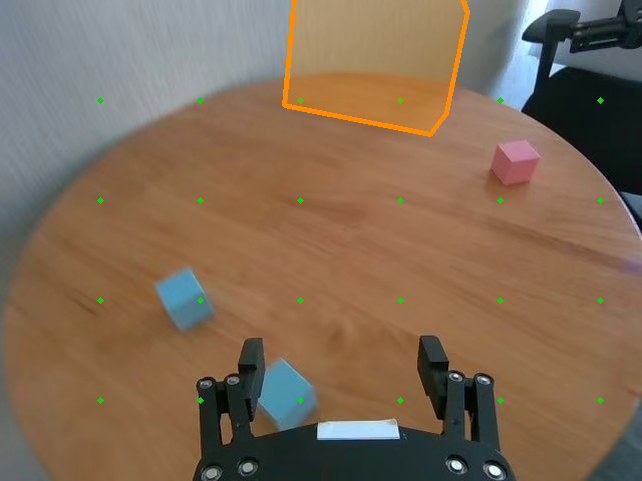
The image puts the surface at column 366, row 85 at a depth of 22.3 inches.
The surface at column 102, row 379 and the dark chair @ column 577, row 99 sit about 50.1 inches from each other.
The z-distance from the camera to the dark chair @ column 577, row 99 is 42.1 inches.
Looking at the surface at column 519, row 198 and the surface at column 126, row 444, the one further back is the surface at column 519, row 198.
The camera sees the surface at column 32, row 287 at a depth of 14.2 inches.
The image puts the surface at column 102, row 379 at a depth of 11.6 inches.
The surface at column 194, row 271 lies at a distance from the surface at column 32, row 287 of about 6.0 inches.
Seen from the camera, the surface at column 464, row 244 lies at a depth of 14.0 inches.
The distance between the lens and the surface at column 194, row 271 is 14.2 inches.
